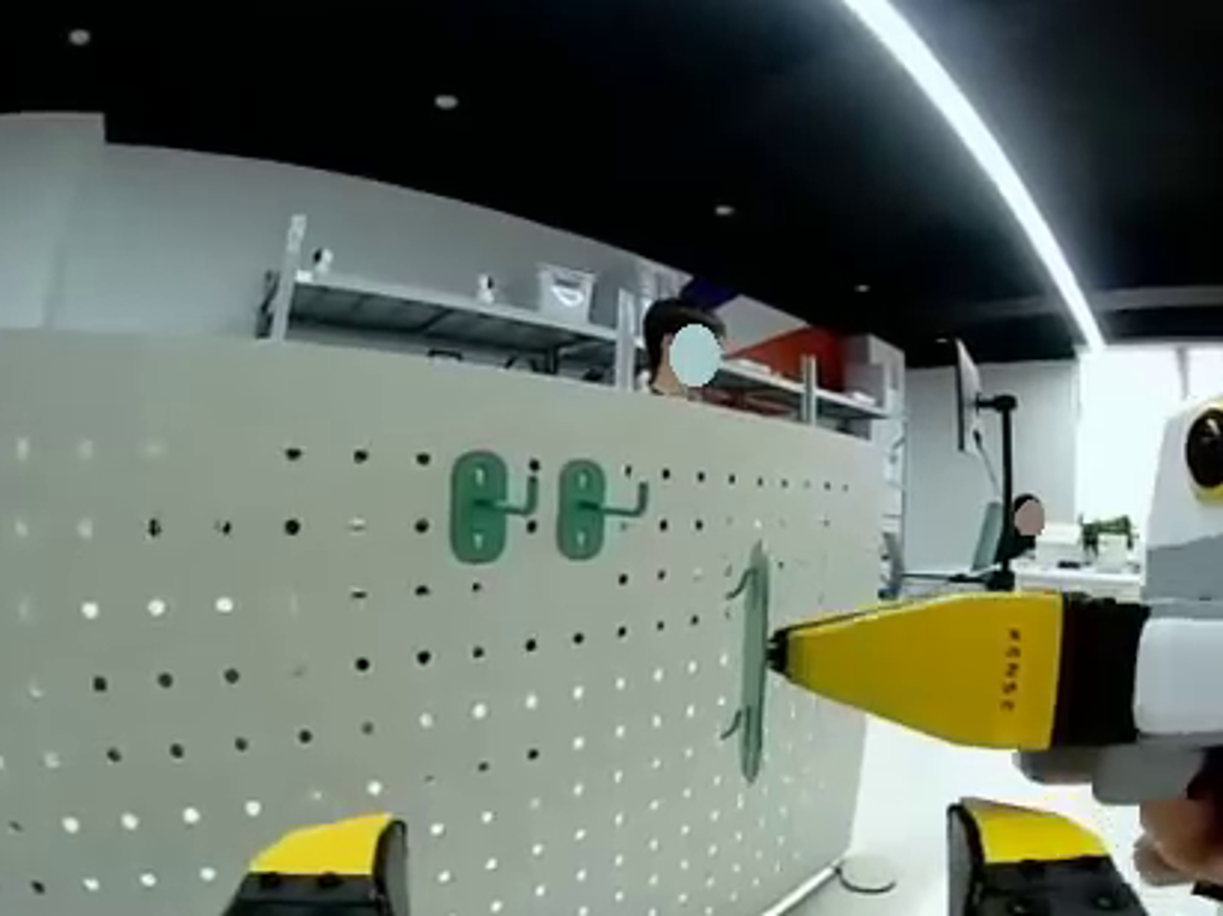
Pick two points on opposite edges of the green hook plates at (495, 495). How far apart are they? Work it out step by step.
True size ≈ 4.4 cm
Edge pixels: (495, 453), (495, 560)
Size in pixels = 560 − 453 = 107 px
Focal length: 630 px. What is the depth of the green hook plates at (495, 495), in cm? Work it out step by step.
Distance = focal length × true size / size in pixels = 630 × 4.4 / 107 = 25.9 cm
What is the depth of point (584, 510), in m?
0.282
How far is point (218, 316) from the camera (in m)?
1.974
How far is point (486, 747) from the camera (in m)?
0.251
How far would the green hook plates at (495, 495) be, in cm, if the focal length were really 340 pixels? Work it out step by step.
Distance = focal length × true size / size in pixels = 340 × 4.4 / 107 = 14.0 cm
